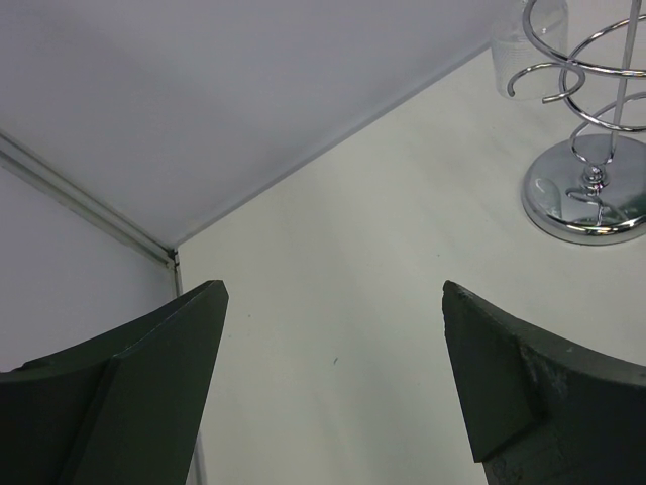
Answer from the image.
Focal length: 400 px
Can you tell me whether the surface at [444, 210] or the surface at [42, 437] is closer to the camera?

The surface at [42, 437]

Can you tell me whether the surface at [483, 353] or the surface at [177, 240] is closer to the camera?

The surface at [483, 353]

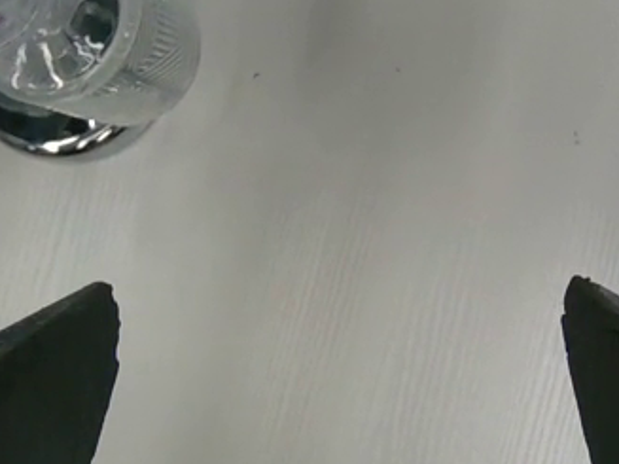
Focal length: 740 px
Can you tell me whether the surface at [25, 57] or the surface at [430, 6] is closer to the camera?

The surface at [25, 57]

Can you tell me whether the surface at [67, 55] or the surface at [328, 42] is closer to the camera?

The surface at [67, 55]

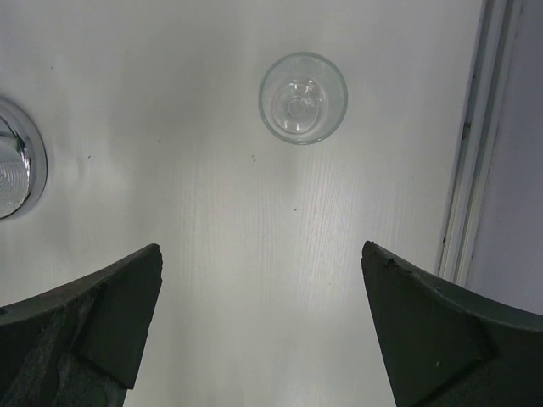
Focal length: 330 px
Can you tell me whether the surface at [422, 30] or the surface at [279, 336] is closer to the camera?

The surface at [422, 30]

